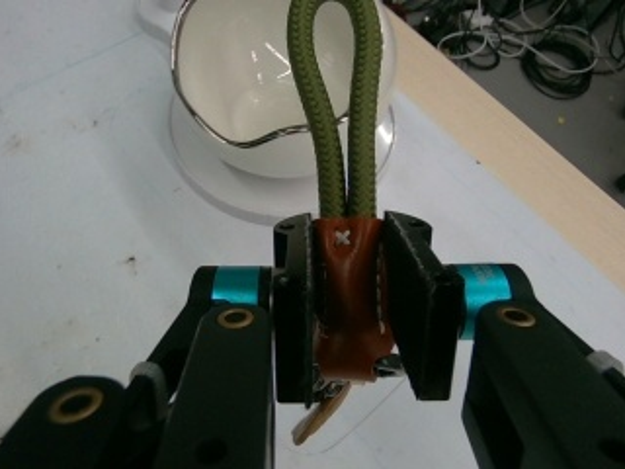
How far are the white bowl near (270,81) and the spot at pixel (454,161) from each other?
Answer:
6.0 inches
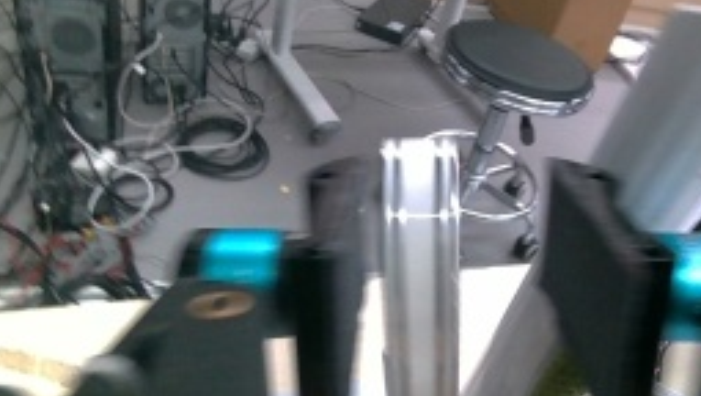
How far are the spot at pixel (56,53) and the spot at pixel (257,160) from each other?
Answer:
19.0 inches
